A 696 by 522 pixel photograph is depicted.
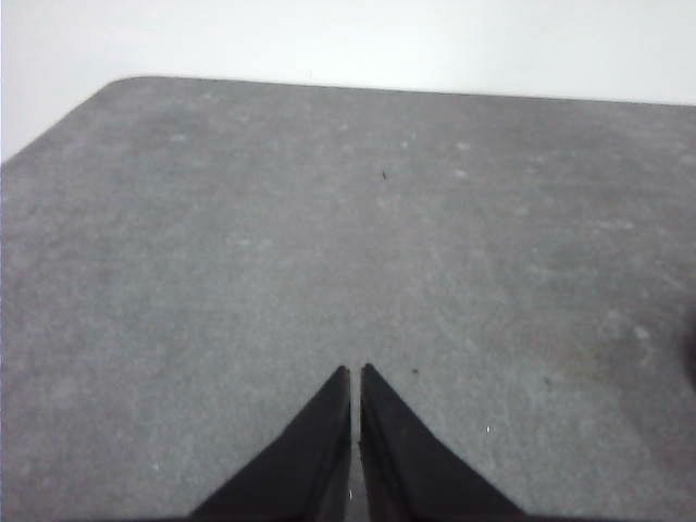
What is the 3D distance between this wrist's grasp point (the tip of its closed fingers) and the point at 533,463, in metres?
0.150

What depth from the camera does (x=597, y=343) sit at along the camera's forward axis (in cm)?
30.0

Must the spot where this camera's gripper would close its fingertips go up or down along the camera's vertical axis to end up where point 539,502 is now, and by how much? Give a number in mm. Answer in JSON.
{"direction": "down", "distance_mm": 76}

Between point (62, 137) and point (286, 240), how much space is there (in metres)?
0.297

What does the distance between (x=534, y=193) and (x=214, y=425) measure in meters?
0.355

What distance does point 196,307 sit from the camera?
30.6cm

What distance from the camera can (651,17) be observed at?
0.659 metres

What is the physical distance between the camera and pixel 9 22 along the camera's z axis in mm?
616

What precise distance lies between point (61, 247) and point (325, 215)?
193mm

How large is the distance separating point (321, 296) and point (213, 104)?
38.8 cm

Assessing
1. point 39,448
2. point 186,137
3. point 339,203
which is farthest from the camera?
point 186,137

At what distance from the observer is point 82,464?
21.9 cm

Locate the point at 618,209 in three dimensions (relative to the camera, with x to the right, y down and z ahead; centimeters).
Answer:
(23.5, -4.7, 44.6)

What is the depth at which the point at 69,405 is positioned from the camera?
244 mm

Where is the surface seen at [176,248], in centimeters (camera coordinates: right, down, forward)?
(-12.9, -0.9, 35.6)

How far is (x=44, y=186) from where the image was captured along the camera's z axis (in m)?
0.419

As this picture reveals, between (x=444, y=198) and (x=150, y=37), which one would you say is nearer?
(x=444, y=198)

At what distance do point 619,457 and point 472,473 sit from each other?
203mm

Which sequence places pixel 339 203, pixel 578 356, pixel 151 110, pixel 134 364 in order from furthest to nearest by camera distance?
pixel 151 110 > pixel 339 203 > pixel 578 356 > pixel 134 364

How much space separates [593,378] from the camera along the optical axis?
0.276 metres

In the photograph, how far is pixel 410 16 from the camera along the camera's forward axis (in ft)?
2.124

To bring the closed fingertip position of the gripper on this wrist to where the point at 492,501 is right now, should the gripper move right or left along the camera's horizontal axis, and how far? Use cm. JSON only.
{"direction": "right", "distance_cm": 1.8}

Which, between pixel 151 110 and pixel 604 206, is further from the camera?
pixel 151 110

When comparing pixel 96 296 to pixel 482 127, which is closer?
pixel 96 296

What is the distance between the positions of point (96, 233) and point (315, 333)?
193mm

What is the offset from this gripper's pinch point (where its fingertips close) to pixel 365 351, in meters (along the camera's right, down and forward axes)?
(0.005, 0.022, 0.160)

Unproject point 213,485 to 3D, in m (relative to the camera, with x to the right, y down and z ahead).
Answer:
(-0.062, 0.097, 0.215)
